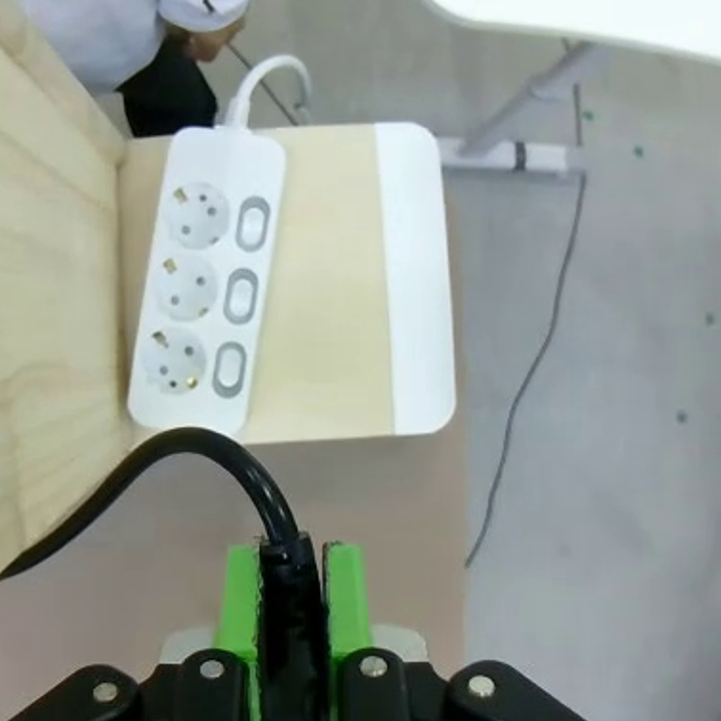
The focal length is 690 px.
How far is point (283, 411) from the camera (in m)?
0.432
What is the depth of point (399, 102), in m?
1.337
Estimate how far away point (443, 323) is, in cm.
42.7
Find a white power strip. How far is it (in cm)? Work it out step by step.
Pixel: (224, 182)
Opposite edges: (149, 270), (266, 289)
Size in the image = sqrt((266 - 149)**2 + (289 - 270)**2) = 119 px
True size ~ 6.7 cm
Distance from the camera = focal length * true size / size in the image = 690 * 6.7 / 119 = 38.8 cm
